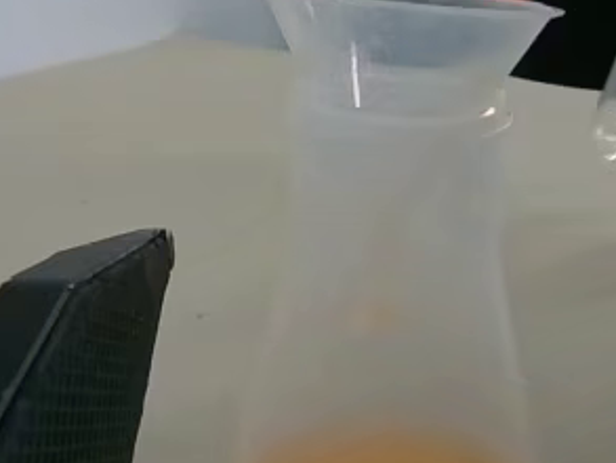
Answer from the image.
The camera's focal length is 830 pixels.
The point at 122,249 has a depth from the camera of 3.5 in.
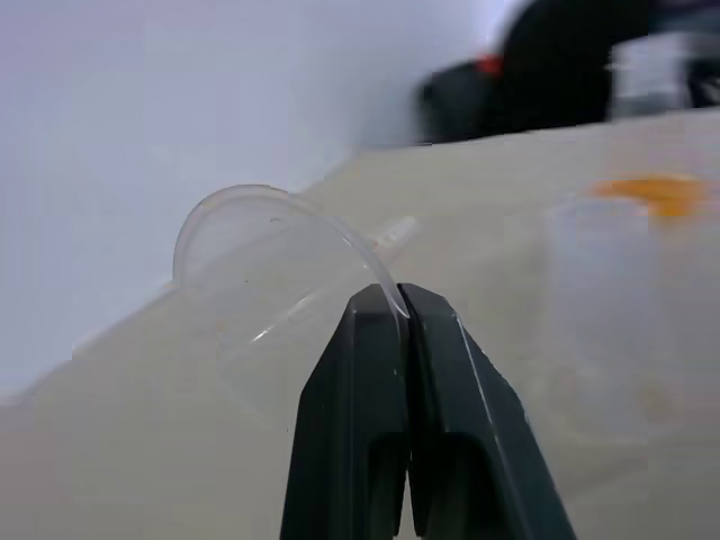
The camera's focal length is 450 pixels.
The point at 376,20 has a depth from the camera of 32.3 in.
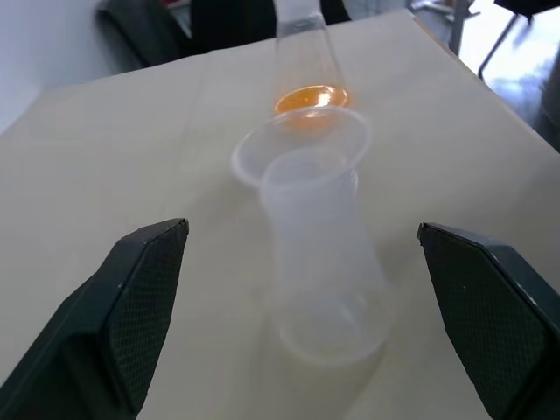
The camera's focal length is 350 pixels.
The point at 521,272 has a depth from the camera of 2.6 in.
